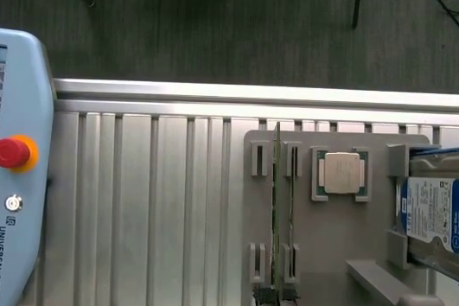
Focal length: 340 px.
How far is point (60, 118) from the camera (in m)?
0.37
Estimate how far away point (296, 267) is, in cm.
35.3
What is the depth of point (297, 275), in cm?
35.2
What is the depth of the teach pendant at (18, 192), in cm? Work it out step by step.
True size ≈ 27.3 cm
Endpoints: (18, 31), (18, 301)
Size in pixels = 301 − 31 = 270 px
Distance = focal length × true size ÷ size in pixels = 340 × 27.3 ÷ 270 = 34.4 cm
